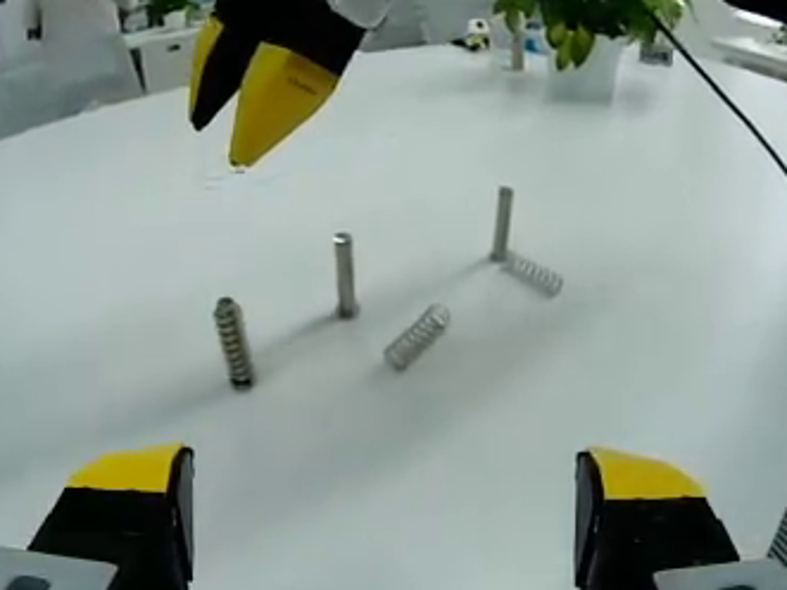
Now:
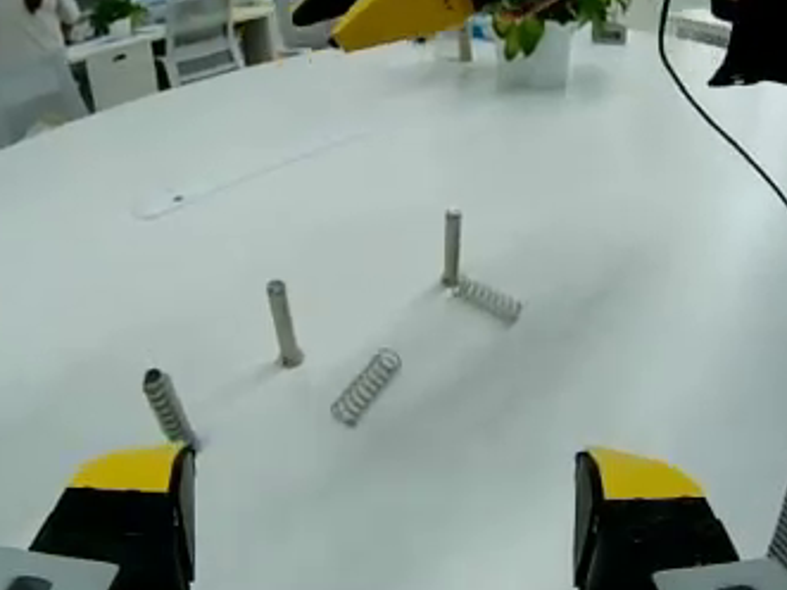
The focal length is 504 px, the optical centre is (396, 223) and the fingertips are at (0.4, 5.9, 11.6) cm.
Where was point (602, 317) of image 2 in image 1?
[638, 302]
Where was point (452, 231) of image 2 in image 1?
[504, 207]
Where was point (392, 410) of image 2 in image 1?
[439, 364]
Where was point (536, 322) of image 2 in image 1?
[576, 298]
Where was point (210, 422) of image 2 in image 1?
[267, 362]
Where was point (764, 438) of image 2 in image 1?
[779, 427]
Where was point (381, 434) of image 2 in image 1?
[427, 386]
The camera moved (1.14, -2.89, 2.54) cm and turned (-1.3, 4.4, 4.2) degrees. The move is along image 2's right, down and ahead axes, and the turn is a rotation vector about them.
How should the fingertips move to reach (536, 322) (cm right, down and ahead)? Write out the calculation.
Match in image 1: (576, 298)
Lens distortion: small
With the camera's turn undone = (576, 298) rotated by (1.3, -4.4, -4.2) degrees = (537, 273)
Parallax in y = 273 − 322 = -49 px
Pixels from centre = 273 − 223 = 50 px
Depth = (focal length × move down − pixels from centre × move ahead) / parallax = (504 × (-2.89) − 50 × 2.54) / (-49) = (-1456.56 − 127) / (-49) = -1583.56 / (-49) = 32.3 cm
Right of the camera ≈ 9.4 cm
Down from the camera ≈ 6.6 cm
From the fingertips = (right, down, depth) − fingertips = (9.4, 6.6, 32.3) − (0.4, 5.9, 11.6) = (9.0, 0.7, 20.7) cm
Between the fingers? no
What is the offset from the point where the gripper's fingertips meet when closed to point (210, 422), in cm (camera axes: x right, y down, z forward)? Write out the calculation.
Match in image 1: (267, 362)
Lens distortion: too large to triangulate
Estimated depth ≈ 25.9 cm
Right of the camera ≈ -10.7 cm
Down from the camera ≈ 11.4 cm
From the fingertips = (right, down, depth) − fingertips = (-10.7, 11.4, 25.9) − (0.4, 5.9, 11.6) = (-11.1, 5.5, 14.3) cm
Between the fingers? no
